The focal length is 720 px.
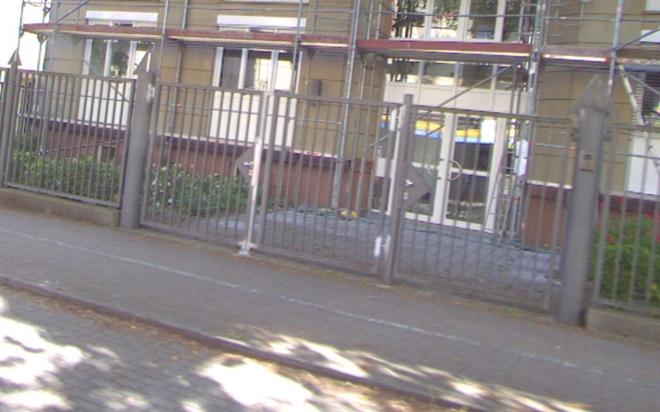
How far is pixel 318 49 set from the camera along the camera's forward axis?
1395cm

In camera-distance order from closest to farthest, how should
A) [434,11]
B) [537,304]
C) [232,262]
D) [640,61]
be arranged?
[537,304] → [232,262] → [640,61] → [434,11]

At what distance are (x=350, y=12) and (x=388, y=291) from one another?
25.9 feet

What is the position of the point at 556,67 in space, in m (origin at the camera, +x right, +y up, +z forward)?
(3.86, 2.32, 12.91)

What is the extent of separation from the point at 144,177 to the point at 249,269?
2.25m

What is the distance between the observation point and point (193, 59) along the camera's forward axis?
15673 mm

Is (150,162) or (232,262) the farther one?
(150,162)

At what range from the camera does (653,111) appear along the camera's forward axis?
13093 mm

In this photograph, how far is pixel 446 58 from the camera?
13.2 metres

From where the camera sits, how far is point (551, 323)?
749 cm

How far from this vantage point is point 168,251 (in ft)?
27.6

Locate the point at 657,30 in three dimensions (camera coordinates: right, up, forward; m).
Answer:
(5.37, 2.84, 12.59)

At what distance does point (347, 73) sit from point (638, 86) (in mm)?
5128

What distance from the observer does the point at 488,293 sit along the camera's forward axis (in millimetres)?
8557

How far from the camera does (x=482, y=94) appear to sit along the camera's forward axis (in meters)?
14.1

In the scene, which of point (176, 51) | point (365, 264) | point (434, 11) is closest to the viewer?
point (365, 264)

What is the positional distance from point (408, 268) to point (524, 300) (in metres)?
1.54

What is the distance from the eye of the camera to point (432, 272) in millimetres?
9409

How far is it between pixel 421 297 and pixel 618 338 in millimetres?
1848

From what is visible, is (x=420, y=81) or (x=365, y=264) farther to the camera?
(x=420, y=81)

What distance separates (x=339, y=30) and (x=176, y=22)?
3.95 metres

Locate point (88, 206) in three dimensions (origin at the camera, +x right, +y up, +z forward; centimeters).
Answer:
(-341, -3, 979)

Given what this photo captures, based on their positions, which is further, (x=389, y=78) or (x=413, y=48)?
(x=389, y=78)
